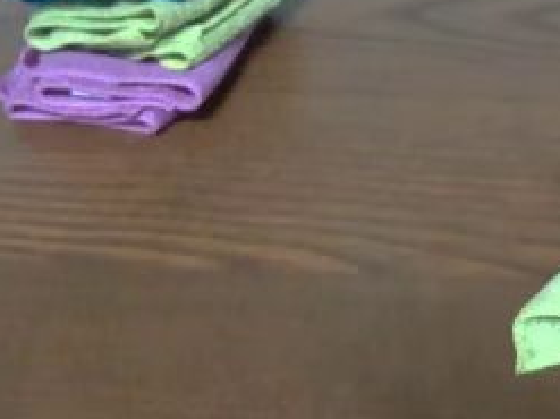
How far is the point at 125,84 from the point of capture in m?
0.426

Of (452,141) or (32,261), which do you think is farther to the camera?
(452,141)

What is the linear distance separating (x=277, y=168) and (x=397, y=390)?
0.154m

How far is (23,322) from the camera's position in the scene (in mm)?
332

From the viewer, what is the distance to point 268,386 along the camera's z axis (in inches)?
11.31

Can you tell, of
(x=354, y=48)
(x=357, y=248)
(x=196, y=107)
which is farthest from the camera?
(x=354, y=48)

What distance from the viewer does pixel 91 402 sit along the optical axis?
0.295 meters

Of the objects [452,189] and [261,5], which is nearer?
[452,189]

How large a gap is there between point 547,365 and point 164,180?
0.711 feet

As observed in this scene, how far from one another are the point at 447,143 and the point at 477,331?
0.132 meters

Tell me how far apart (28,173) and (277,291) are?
0.163 m

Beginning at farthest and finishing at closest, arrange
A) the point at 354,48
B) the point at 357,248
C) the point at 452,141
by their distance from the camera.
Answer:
the point at 354,48 > the point at 452,141 > the point at 357,248

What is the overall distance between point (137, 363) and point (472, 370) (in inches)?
5.20

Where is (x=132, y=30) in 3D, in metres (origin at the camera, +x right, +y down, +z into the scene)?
(-0.075, -0.095, 0.420)

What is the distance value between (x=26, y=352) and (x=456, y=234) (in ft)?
0.617

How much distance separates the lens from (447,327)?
0.971 feet

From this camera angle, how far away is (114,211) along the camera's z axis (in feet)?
1.254

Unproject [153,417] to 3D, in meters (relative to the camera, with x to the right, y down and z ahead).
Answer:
(-0.045, 0.077, 0.285)

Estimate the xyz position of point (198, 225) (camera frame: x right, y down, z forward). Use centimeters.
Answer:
(-3.6, 0.8, 36.5)

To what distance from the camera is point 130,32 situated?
0.420m

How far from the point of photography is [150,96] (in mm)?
425

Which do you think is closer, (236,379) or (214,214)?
(236,379)

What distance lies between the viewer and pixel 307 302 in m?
0.318
